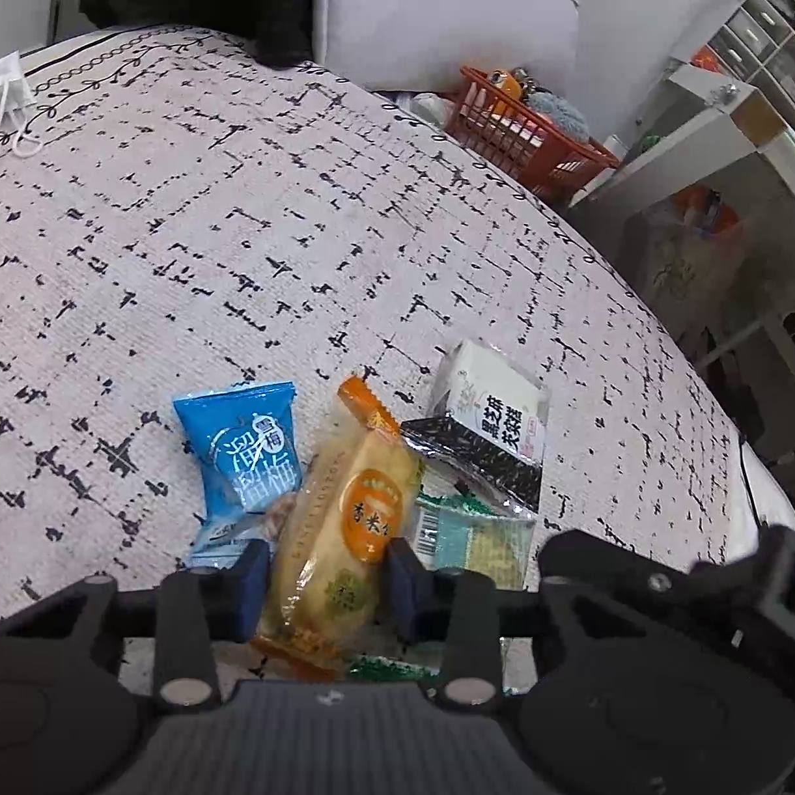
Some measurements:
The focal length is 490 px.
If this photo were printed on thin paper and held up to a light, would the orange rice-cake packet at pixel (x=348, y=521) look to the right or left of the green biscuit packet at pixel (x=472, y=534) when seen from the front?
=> left
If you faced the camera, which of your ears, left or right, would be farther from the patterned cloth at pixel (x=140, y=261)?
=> left
